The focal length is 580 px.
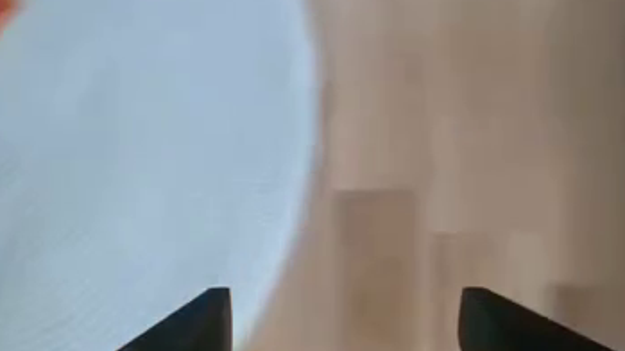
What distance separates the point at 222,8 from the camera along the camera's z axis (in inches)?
11.82

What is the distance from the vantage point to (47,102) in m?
0.307

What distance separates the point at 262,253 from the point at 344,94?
0.282 ft

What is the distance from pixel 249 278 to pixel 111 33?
0.492 ft

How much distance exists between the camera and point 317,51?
28.9cm

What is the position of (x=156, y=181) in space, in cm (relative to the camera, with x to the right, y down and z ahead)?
(-7.8, 0.3, 28.8)

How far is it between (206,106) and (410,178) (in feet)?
0.350

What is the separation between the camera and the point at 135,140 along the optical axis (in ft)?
0.966

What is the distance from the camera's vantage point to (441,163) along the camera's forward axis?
0.268m

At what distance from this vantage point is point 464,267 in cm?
25.7

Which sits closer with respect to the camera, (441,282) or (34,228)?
(441,282)

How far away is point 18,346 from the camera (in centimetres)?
28.3

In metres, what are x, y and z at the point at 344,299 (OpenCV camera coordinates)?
(0.015, 0.057, 0.263)

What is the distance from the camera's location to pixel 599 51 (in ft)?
0.874

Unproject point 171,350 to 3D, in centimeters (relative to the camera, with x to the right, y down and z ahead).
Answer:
(-1.9, 2.3, 7.6)

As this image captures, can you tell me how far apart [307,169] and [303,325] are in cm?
7.3

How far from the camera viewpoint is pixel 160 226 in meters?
0.283

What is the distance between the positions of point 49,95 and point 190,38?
0.272 ft

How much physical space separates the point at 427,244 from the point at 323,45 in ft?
0.357
